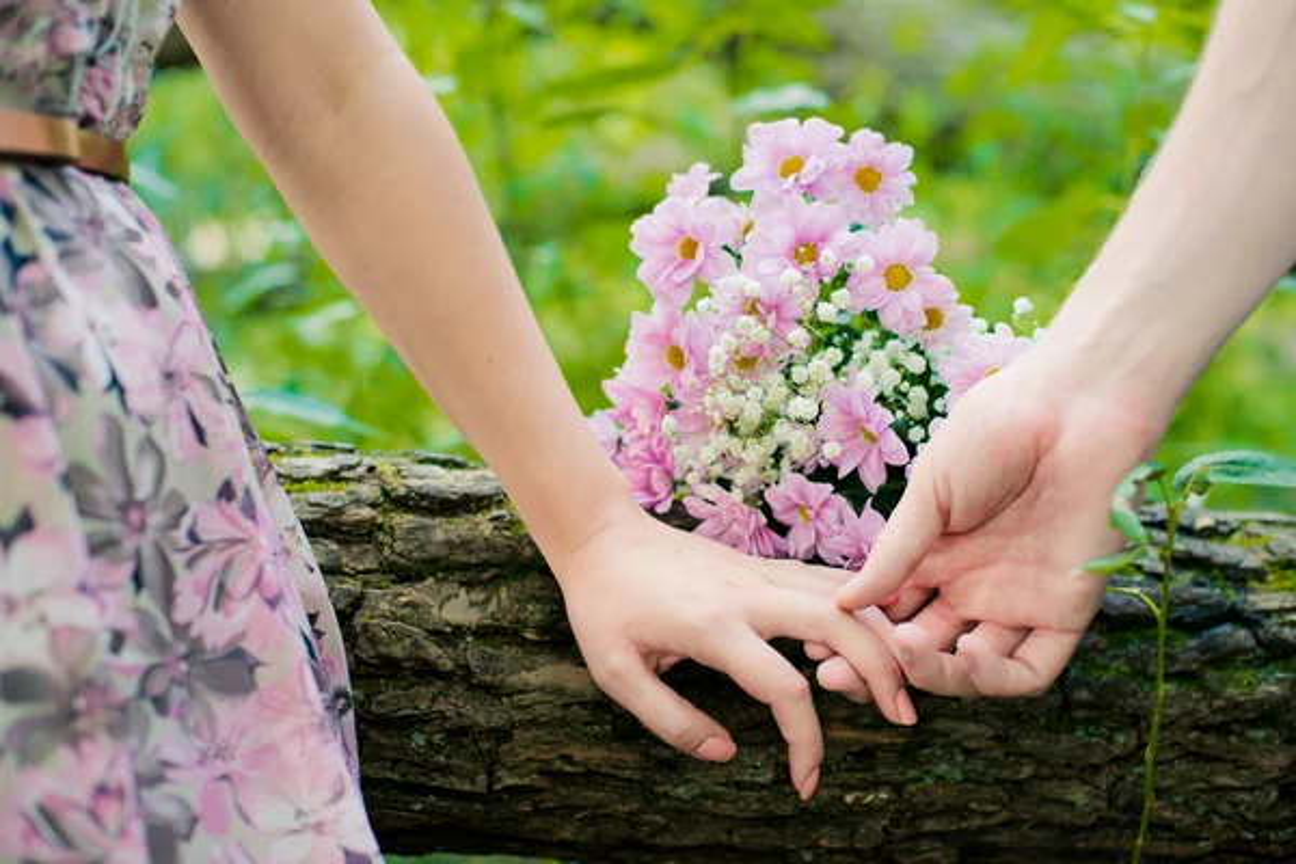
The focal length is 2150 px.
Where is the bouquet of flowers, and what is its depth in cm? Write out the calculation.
Position in the image: (791, 344)
Edge pixels: (744, 551), (843, 132)
Span in the image = √((843 - 744)² + (551 - 132)²) = 431 px
Actual span ≈ 19.0 cm
Depth = focal length × actual span / span in the image = 2150 × 19.0 / 431 = 94.8 cm
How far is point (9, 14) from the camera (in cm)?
71.6
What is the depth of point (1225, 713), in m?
0.972
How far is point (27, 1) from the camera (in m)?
0.718
